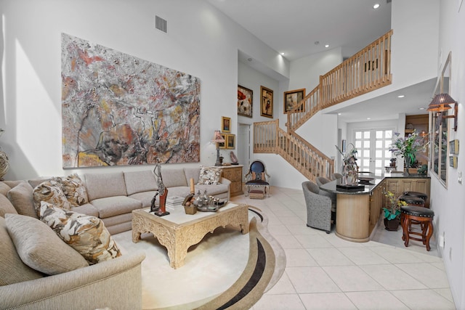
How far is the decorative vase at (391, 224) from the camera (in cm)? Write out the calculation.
Edge pixels: (383, 222), (400, 222)
Actual span ≈ 27.8 cm
Span in pixels = 400 - 383 = 17 px
Focal length ≈ 210 px
Depth = focal length · actual span / span in pixels = 210 · 27.8 / 17 = 343.4 cm
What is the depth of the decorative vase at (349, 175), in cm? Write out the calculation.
Edge pixels: (348, 164), (348, 184)
Actual span ≈ 32.3 cm
Span in pixels = 184 - 164 = 20 px
Depth = focal length · actual span / span in pixels = 210 · 32.3 / 20 = 339.1 cm
